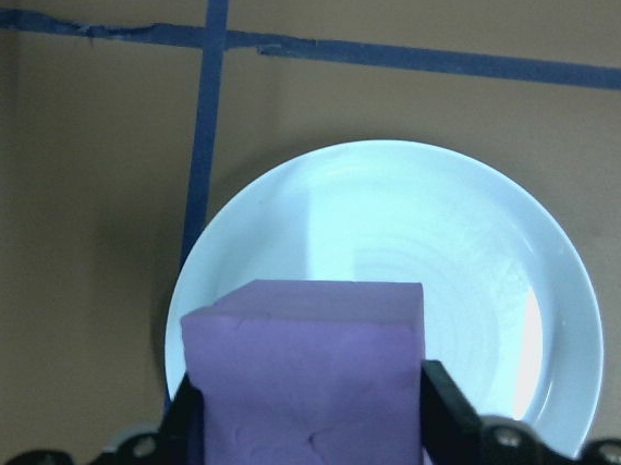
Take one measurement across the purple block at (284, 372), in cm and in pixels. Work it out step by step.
Real span: about 6.2 cm
Edges: (187, 372), (419, 372)
Span in the image = 419 - 187 = 232 px
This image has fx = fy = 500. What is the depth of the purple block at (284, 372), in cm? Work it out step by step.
Depth = focal length * real span / span in the image = 500 * 6.2 / 232 = 13.4 cm
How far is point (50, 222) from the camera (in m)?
0.248
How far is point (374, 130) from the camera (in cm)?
23.8
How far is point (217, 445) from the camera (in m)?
0.141
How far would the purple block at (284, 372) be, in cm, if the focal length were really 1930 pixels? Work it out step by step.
Depth = focal length * real span / span in the image = 1930 * 6.2 / 232 = 51.6 cm
